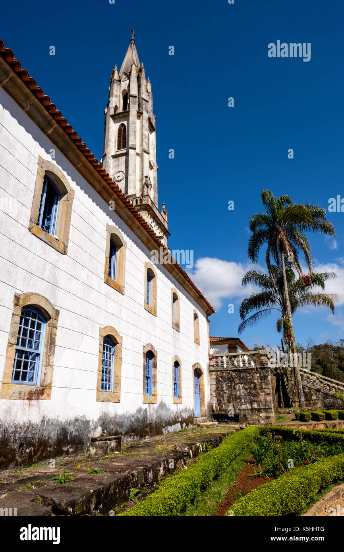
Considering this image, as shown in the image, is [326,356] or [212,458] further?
[326,356]

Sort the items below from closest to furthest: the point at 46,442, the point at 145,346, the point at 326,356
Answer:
the point at 46,442 → the point at 145,346 → the point at 326,356

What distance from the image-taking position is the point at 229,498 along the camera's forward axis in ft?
18.0

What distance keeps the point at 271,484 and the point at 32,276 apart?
492 centimetres

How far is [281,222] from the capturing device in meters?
21.7

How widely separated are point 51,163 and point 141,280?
4947 millimetres

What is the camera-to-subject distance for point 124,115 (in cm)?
2773

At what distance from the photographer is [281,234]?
70.0 feet

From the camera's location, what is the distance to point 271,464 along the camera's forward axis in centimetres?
682

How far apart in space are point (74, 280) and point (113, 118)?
25.1m

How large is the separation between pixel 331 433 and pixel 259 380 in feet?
23.2

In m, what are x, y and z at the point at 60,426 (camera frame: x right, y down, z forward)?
(-2.03, 2.73, 5.97)

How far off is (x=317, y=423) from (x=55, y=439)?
10687mm

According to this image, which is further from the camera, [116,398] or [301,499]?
[116,398]

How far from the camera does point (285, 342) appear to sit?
2061 cm

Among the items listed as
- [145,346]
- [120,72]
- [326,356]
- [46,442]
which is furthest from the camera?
[326,356]

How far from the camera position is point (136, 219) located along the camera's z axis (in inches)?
402

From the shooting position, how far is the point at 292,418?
52.3 ft

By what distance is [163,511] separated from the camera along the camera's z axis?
3.54 meters

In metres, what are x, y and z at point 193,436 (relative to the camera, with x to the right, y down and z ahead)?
(0.64, 4.86, 9.97)

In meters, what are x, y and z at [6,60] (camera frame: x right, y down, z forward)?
(-2.69, -3.51, 5.37)

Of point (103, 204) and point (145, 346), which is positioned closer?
point (103, 204)
